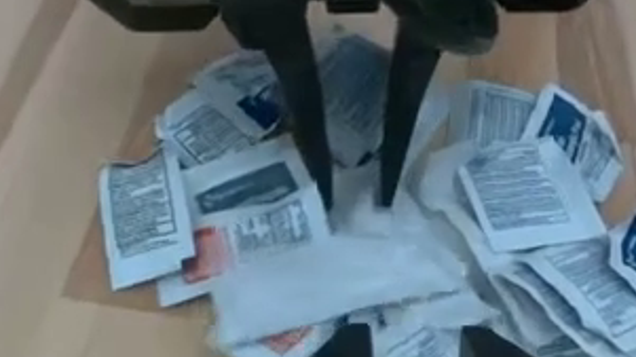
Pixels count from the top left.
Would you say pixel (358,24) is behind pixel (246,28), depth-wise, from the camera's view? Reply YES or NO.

YES

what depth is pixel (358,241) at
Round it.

It's roughly 25 cm from the lens.

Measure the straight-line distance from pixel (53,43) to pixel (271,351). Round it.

Roughly 17 cm.

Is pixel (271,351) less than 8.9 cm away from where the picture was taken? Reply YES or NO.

NO

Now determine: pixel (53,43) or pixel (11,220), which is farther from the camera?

Pixel (53,43) is deeper.

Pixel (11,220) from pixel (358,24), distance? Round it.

17 cm

